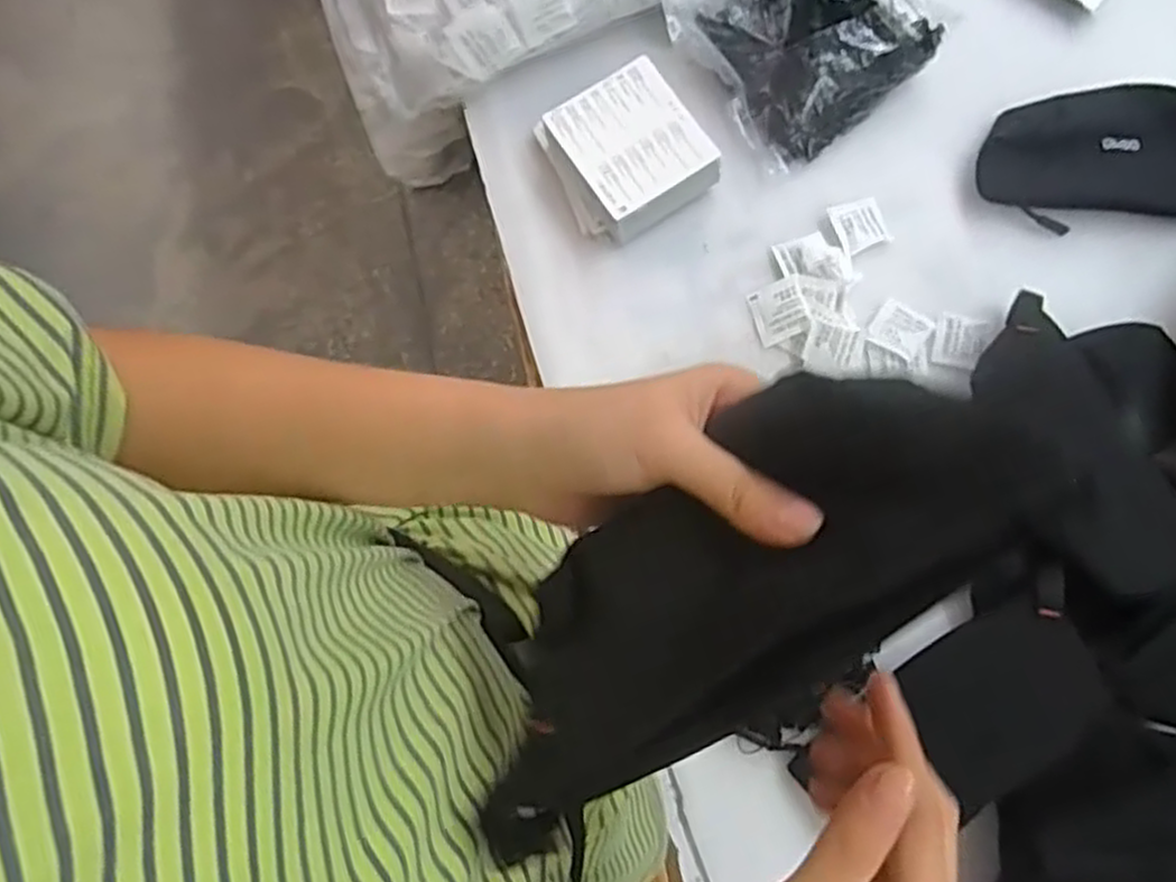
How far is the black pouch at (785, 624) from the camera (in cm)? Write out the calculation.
Edges: (480, 827), (1021, 426)
Actual size ≈ 21.3 cm
Size in the image = √((1021 − 480)² + (827 − 426)²) = 673 px
Focal length ≈ 830 px
Depth = focal length × actual size / size in the image = 830 × 21.3 / 673 = 26.3 cm
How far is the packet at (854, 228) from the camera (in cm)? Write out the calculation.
Edges: (842, 203), (863, 254)
Actual size ≈ 4.0 cm
Size in the image = √((863 − 842)² + (254 − 203)²) = 55 px
Depth = focal length × actual size / size in the image = 830 × 4.0 / 55 = 60.4 cm
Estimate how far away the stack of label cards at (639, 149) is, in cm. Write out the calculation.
Edges: (575, 217), (709, 135)
Actual size ≈ 11.5 cm
Size in the image = √((709 − 575)² + (217 − 135)²) = 157 px
Depth = focal length × actual size / size in the image = 830 × 11.5 / 157 = 60.8 cm
